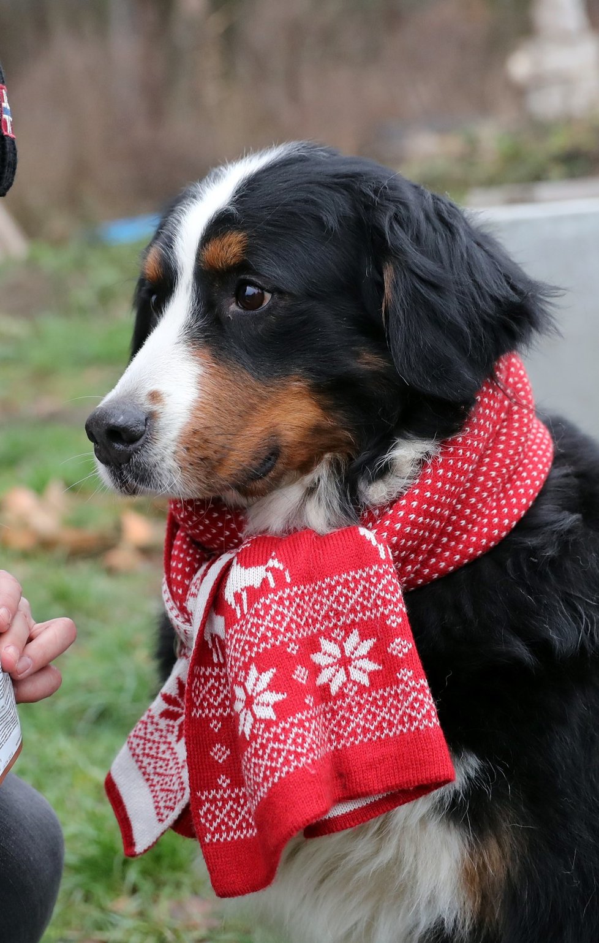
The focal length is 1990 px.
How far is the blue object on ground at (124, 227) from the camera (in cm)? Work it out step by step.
Opposite edges: (96, 233), (159, 222)
True size ~ 14.8 cm
Apparent size = sqrt((159 - 96)**2 + (233 - 222)**2) = 64 px
Depth = focal length * true size / apparent size = 1990 * 14.8 / 64 = 460.2 cm
